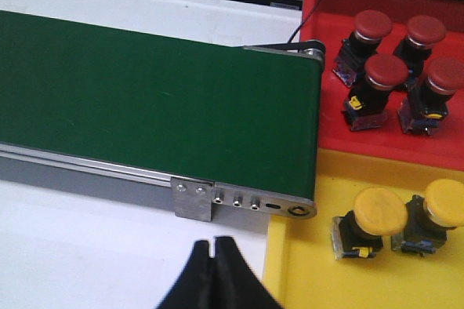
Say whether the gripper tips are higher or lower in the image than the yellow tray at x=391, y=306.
Higher

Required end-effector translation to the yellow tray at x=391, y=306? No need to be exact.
14 centimeters to the right, 15 centimeters down, 16 centimeters forward

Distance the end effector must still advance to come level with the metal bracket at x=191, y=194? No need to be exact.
18 centimeters

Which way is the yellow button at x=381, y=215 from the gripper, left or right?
Right

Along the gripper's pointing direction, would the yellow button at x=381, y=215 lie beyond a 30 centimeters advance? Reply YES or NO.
NO

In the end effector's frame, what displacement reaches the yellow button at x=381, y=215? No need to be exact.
12 centimeters to the right, 6 centimeters down, 15 centimeters forward

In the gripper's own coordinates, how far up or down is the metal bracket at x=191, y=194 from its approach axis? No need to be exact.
6 centimeters down

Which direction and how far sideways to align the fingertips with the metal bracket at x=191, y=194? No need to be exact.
2 centimeters to the left

